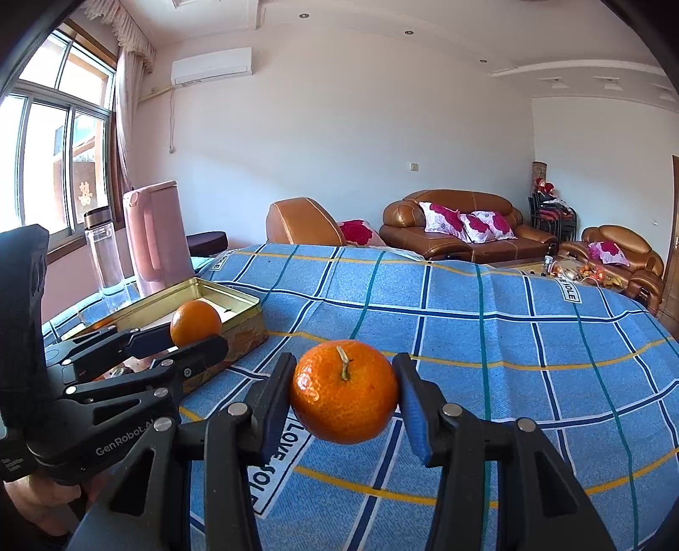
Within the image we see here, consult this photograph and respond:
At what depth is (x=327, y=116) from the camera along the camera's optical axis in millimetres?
2153

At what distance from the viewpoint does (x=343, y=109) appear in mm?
2162

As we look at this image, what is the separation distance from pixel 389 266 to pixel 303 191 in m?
2.282

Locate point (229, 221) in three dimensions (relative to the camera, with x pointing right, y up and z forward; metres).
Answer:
(-1.100, 0.689, 2.297)

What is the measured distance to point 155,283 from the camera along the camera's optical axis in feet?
1.325

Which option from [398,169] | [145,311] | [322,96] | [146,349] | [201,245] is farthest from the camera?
[398,169]

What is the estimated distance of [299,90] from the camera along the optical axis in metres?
1.954

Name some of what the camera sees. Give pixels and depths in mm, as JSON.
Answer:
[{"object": "short green stem", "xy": [345, 370], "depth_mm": 93}]

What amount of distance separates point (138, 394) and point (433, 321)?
12.20 inches

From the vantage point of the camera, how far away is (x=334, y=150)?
2.320 metres

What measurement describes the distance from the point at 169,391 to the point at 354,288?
0.996 ft

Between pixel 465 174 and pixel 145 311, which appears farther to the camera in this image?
pixel 465 174

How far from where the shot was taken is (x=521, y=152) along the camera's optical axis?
2922 mm

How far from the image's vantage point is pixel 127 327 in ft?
0.982

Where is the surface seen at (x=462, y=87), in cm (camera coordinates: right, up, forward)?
(154.5, 263.8, 232.0)

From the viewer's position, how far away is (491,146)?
2744 mm

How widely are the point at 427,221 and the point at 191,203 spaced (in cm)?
227.3

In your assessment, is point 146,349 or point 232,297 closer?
point 146,349
